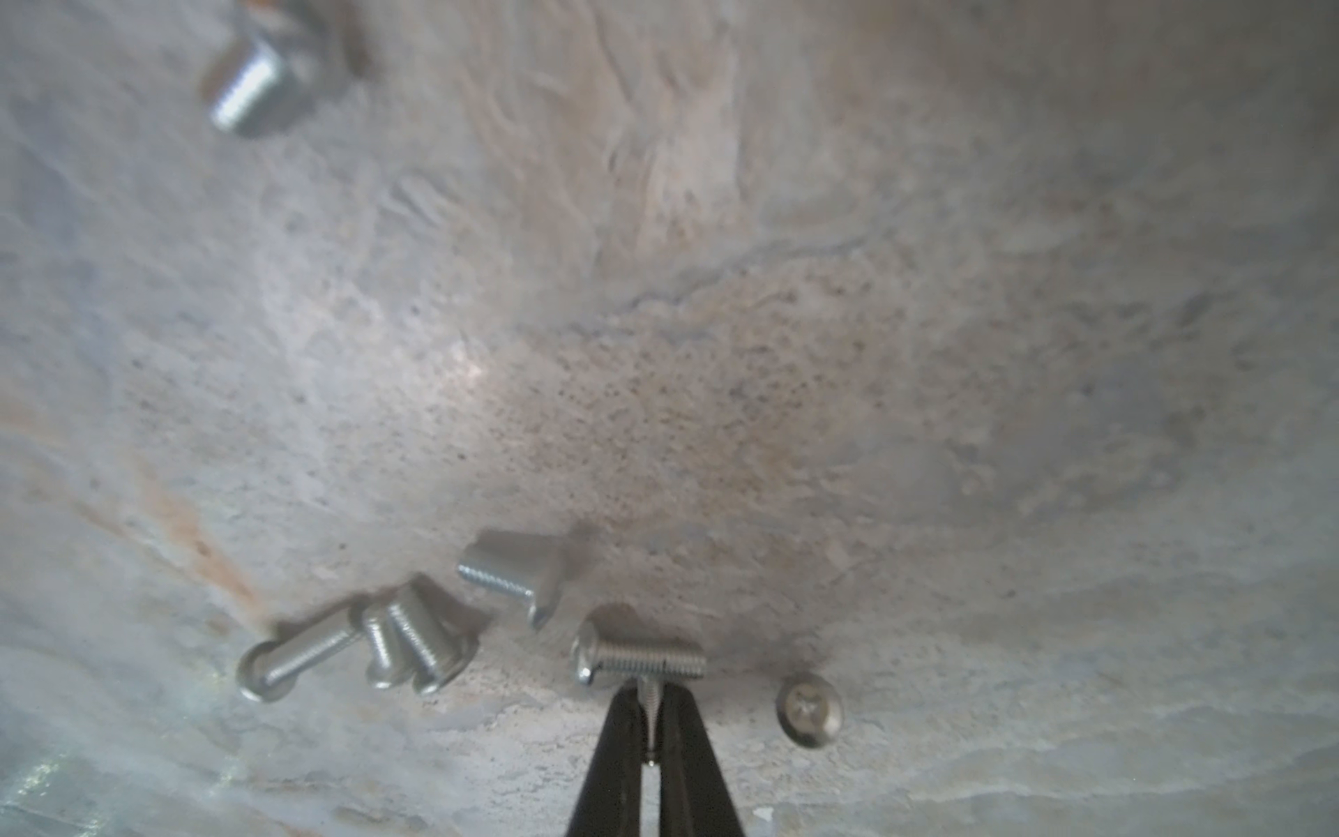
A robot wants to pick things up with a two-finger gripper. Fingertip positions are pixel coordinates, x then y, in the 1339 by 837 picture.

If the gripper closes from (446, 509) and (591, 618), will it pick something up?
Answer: Yes

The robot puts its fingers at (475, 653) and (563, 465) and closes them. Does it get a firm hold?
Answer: No

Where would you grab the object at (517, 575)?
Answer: [[344, 499], [664, 631]]

